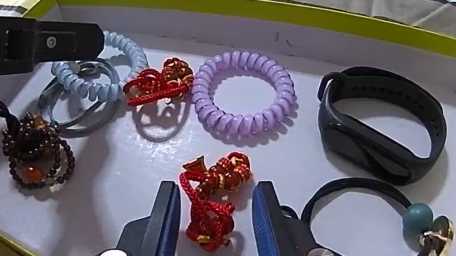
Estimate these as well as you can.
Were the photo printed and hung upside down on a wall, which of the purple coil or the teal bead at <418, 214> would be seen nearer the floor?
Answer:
the purple coil
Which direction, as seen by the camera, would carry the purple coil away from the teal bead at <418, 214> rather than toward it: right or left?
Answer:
left
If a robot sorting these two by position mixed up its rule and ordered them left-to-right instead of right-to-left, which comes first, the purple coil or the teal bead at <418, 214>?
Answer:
the purple coil
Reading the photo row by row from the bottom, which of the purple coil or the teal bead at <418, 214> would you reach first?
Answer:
the teal bead
